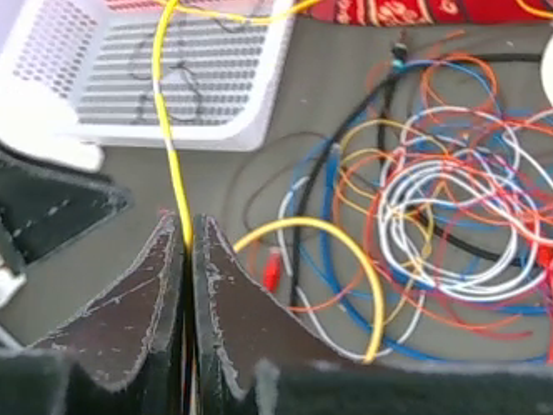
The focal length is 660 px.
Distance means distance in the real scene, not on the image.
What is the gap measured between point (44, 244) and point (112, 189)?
5.4cm

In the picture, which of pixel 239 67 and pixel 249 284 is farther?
pixel 239 67

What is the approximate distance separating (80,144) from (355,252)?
36.1cm

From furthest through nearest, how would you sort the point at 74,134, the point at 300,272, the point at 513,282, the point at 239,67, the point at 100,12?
the point at 100,12 > the point at 239,67 > the point at 74,134 > the point at 300,272 > the point at 513,282

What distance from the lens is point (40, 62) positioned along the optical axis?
0.765 metres

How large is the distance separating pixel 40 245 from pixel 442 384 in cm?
38.7

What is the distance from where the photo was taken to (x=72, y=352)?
0.233 feet

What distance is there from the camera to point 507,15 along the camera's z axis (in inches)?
24.81

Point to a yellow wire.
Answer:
(159, 45)

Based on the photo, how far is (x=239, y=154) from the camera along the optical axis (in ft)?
2.269

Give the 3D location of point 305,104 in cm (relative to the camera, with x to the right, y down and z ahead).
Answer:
(3.0, -10.9, 68.7)

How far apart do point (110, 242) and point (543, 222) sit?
42.2 cm

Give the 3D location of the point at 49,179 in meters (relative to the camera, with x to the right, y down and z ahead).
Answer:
(-0.137, -0.017, 0.383)

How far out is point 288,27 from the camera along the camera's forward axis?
0.635 metres

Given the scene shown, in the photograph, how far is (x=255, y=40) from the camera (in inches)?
28.97

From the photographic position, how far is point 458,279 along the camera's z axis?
0.562 meters

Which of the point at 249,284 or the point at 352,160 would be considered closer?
the point at 249,284

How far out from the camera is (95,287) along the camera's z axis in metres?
0.684
